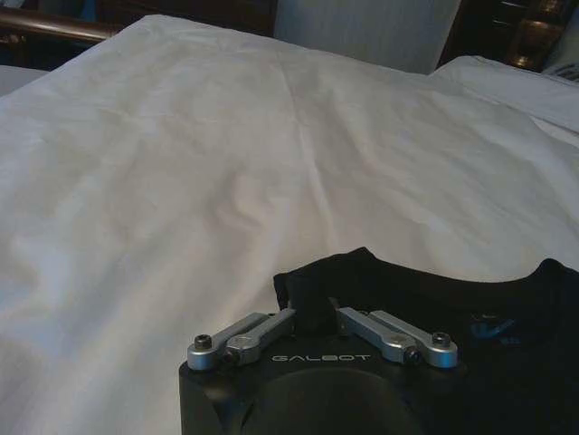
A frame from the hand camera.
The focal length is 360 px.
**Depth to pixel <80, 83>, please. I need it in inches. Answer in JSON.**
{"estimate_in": 20.5}

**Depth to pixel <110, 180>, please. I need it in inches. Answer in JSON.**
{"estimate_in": 12.0}

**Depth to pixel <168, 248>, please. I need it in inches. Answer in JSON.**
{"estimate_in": 9.8}

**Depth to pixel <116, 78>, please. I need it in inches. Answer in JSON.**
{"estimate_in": 22.4}

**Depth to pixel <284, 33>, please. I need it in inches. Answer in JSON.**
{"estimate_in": 115.1}

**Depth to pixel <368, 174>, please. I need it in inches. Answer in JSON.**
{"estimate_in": 16.4}

